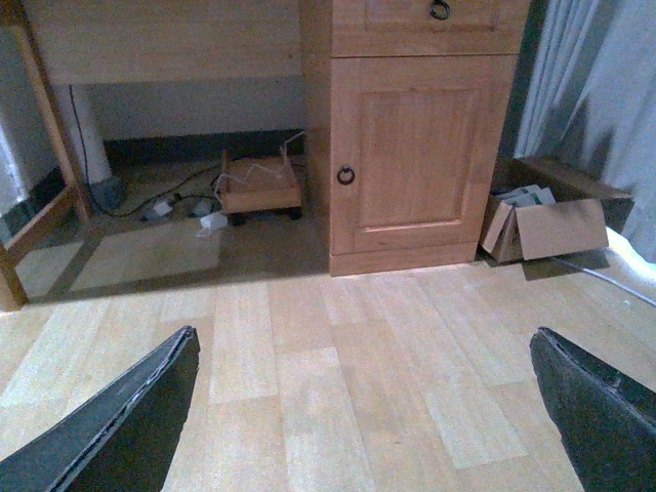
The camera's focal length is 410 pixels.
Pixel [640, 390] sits 0.076 m from the camera.
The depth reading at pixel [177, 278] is 1.079 m.
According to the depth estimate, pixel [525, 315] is 0.931 m from the camera.
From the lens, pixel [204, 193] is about 1.546 m away.
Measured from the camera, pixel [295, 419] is 0.709 m away.
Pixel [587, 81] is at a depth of 1.121 m.
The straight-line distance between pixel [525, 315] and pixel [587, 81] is 0.700 m.
